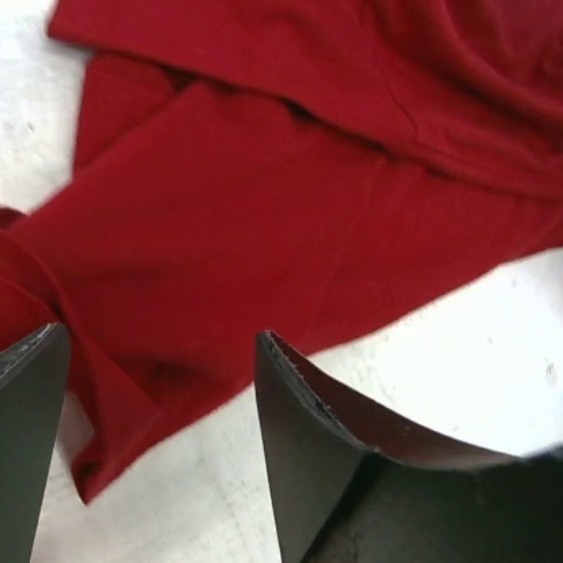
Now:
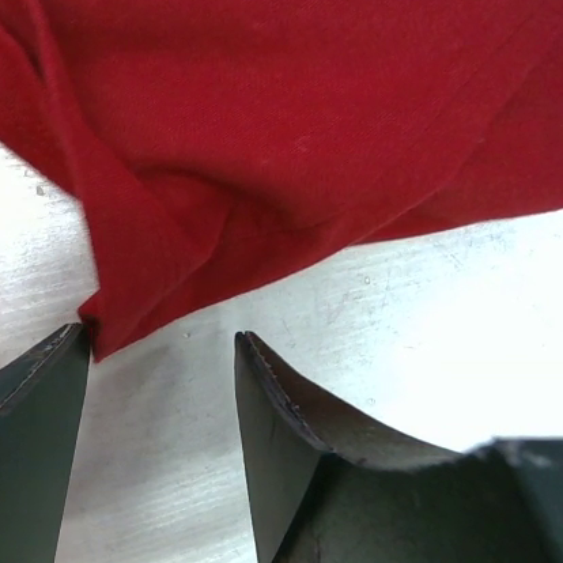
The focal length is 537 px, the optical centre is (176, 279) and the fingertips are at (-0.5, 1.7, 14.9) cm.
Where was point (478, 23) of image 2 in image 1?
[308, 230]
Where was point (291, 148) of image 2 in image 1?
[207, 334]
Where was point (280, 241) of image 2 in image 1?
[205, 391]
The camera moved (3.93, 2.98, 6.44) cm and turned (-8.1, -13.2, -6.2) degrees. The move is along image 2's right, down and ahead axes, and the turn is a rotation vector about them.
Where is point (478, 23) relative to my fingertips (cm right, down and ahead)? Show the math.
Match in image 1: (308, 230)
Lens distortion: small
With the camera's turn undone = (308, 230) rotated by (8.1, 13.2, 6.2) degrees = (464, 167)
Shift in y = 167 - 23 = 144 px
Pixels from centre = 167 - 279 = -112 px
Depth = (focal length · move down - pixels from centre · move ahead) / shift = (537 · 2.98 - (-112) · 6.44) / 144 = (1600.26 - (-721.28)) / 144 = 2321.54 / 144 = 16.1 cm
Right of the camera ≈ 9.2 cm
Down from the camera ≈ -7.8 cm
From the fingertips = (right, down, depth) - fingertips = (9.2, -7.8, 16.1) - (-0.5, 1.7, 14.9) = (9.7, -9.5, 1.2) cm
Between the fingers? no
